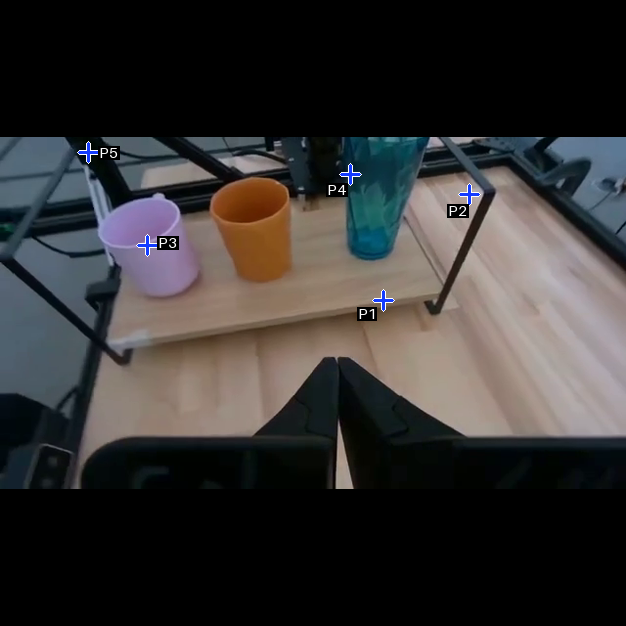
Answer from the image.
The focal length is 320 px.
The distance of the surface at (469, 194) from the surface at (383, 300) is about 34.8 centimeters.
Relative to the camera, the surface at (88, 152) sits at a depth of 46.0 centimeters.
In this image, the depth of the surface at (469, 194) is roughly 57.5 centimeters.
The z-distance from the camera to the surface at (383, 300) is 37.9 centimeters.
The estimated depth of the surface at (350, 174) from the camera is 33.6 centimeters.
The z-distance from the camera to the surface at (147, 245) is 32.6 centimeters.
